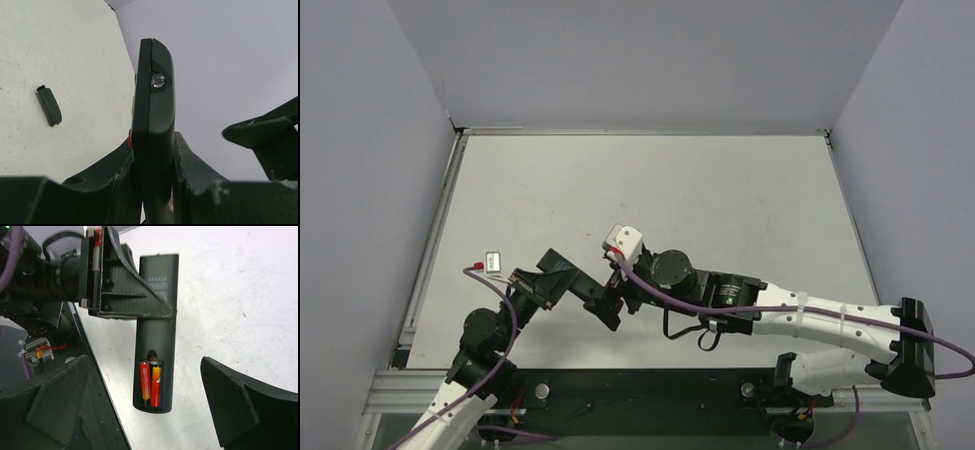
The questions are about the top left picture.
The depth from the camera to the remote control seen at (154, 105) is 8 centimeters.
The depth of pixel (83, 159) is 42 centimeters.
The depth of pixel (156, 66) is 9 centimeters.
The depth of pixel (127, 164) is 9 centimeters.
